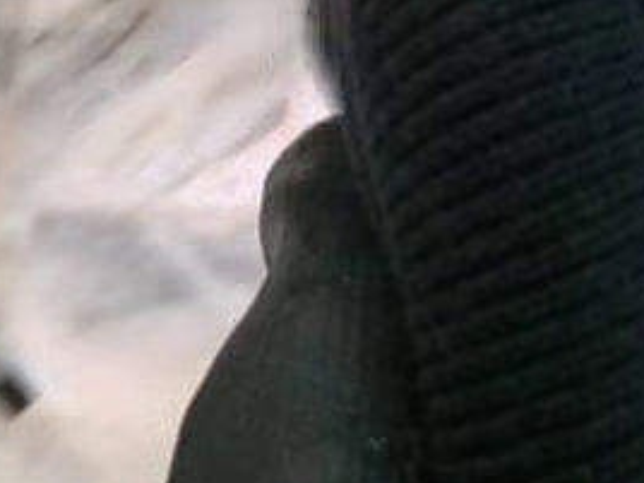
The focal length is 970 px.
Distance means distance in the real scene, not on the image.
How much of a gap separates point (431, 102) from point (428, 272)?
1.0 centimetres

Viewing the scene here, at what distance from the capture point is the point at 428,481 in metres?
0.060

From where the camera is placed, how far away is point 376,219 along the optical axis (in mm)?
64

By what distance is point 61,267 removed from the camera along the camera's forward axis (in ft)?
3.060

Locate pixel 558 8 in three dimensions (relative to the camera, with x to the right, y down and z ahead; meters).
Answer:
(0.014, -0.014, 0.054)

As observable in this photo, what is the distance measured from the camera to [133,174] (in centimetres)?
97.2

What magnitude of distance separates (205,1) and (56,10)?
17.8 cm

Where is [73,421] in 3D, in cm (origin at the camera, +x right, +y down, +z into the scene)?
(-21.2, 15.2, 86.0)

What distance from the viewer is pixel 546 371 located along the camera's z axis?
0.181 ft

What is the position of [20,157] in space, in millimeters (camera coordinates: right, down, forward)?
(-310, -88, 1007)

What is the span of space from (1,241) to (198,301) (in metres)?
0.218

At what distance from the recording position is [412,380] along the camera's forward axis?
2.46 inches

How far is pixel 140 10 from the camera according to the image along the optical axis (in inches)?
42.70

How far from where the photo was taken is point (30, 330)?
2.977 feet

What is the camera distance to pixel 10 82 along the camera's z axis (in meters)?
1.062
